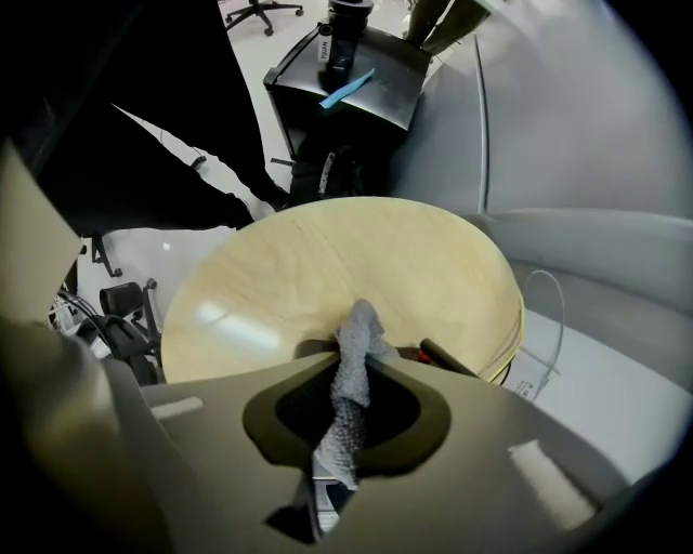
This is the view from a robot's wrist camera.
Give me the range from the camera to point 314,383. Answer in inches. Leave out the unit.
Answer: 2.8
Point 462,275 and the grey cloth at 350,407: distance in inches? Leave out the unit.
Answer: 6.0
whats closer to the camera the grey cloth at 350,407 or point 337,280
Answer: grey cloth at 350,407
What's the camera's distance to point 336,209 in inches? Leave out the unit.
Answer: 4.6
